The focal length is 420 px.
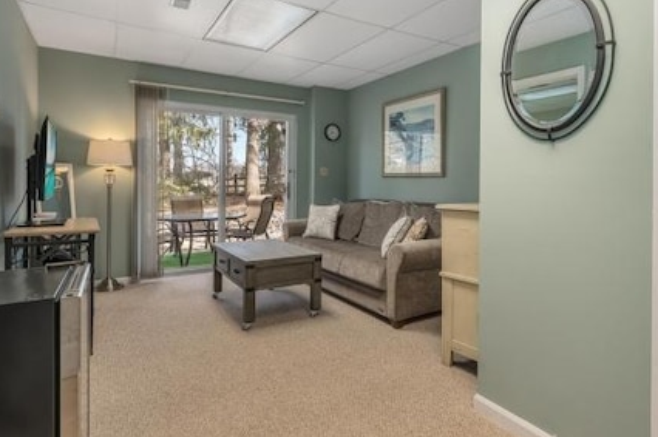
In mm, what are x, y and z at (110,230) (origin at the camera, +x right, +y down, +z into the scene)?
(-2270, 115, 4826)

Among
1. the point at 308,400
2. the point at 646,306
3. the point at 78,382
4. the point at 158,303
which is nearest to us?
the point at 78,382

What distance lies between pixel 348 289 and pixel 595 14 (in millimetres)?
2951

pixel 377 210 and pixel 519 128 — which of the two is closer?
pixel 519 128

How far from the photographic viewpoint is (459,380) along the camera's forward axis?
2330 mm

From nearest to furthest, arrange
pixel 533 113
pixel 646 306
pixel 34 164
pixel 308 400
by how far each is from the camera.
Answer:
pixel 646 306
pixel 533 113
pixel 308 400
pixel 34 164

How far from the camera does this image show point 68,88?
4.59 m

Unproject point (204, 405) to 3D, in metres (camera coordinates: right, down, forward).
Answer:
(-0.60, 0.93, 2.24)

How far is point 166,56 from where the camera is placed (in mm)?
4541

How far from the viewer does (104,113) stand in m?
4.75

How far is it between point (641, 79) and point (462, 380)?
5.85ft

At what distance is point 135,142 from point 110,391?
3.15 meters

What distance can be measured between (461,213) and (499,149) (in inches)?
24.6

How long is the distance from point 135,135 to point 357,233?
2.66 metres

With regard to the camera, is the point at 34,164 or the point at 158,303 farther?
the point at 158,303

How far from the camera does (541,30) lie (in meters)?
1.62

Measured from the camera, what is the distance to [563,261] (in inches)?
61.7

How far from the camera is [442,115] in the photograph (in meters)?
4.06

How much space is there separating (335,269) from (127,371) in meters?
1.82

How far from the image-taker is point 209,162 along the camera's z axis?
213 inches

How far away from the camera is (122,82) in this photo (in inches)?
188

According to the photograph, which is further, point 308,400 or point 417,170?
point 417,170

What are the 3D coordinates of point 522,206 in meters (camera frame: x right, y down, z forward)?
(0.87, -0.06, 1.74)
